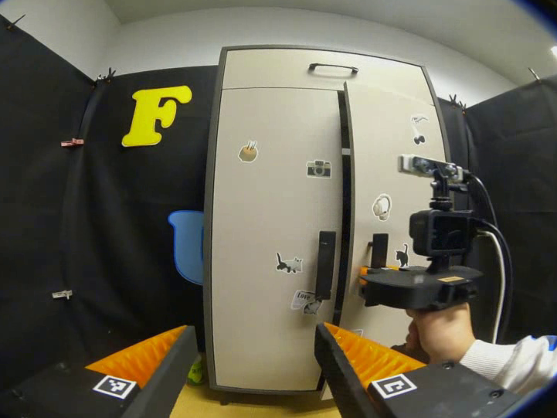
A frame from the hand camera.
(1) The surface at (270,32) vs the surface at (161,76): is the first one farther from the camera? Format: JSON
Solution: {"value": true}
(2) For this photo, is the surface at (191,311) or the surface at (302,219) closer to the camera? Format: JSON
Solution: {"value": "surface at (302,219)"}
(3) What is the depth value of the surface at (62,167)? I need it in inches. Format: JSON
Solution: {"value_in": 27.3}
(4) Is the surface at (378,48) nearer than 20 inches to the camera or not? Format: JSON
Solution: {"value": false}
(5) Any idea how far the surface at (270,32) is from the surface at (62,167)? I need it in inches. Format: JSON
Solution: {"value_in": 52.8}
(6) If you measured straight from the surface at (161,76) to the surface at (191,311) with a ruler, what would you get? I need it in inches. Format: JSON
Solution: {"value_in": 45.3}
